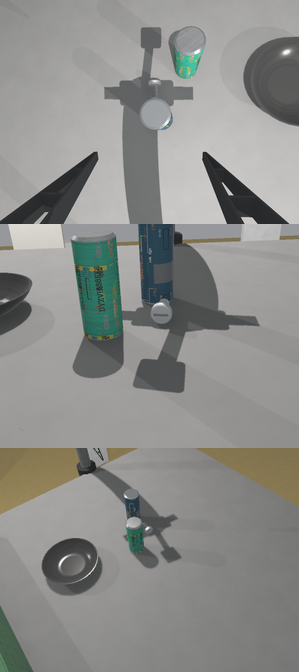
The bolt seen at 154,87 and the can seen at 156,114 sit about 14 cm from each other.
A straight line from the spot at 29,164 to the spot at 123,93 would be 32 cm long.
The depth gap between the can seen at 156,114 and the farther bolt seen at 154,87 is 12 cm.
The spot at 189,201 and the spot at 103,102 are 31 cm apart.
